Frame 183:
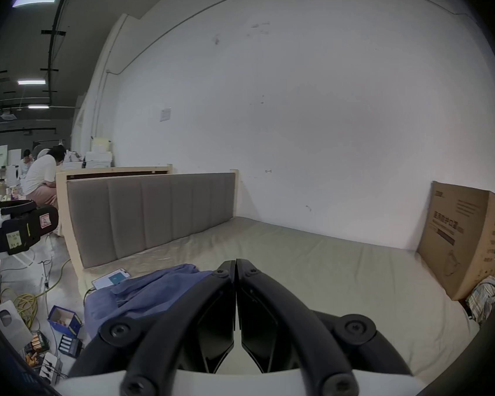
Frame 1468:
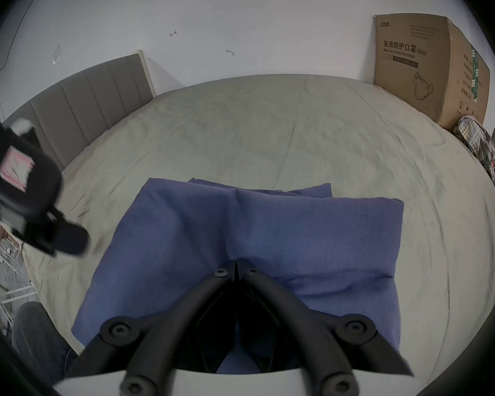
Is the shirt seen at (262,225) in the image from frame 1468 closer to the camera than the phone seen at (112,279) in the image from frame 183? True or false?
true
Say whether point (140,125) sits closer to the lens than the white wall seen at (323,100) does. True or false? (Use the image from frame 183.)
false
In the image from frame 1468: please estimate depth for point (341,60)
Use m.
0.67
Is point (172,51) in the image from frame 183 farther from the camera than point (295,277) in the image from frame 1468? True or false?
true
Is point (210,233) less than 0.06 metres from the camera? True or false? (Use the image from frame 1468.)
false
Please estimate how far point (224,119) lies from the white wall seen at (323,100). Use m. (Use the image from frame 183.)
0.85
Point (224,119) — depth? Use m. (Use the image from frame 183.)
1.37
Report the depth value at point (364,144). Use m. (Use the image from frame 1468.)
0.22
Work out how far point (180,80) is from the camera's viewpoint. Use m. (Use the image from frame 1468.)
0.87
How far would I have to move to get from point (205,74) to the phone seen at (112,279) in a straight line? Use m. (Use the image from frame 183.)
1.88
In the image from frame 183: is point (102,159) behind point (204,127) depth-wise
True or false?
true
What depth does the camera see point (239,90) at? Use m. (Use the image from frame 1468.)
0.52
